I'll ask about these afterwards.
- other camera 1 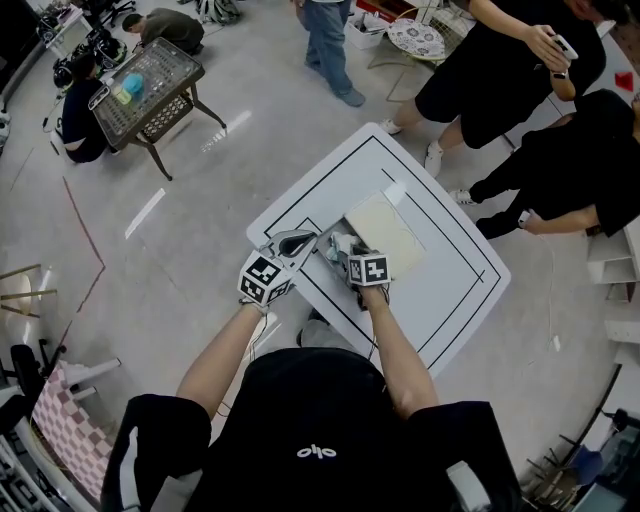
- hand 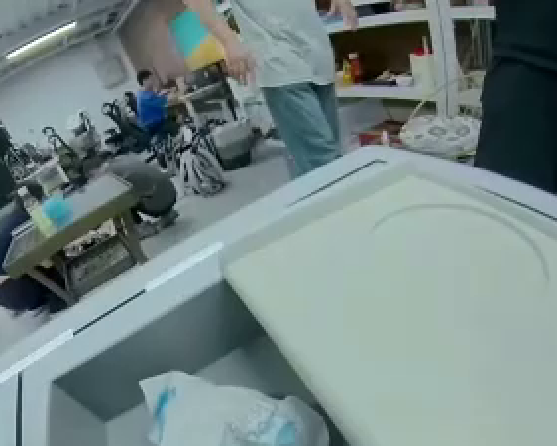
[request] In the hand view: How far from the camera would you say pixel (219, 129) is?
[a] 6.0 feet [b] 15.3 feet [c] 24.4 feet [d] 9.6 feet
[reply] d
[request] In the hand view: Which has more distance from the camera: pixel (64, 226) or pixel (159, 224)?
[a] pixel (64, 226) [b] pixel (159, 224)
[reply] b
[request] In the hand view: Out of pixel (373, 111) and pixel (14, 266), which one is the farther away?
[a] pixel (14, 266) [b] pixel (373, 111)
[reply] b
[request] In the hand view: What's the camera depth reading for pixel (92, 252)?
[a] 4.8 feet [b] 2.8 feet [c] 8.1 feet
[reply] a
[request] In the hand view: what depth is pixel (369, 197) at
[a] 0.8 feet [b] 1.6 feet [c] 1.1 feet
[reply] c
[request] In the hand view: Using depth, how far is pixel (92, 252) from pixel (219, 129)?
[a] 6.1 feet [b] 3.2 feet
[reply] a
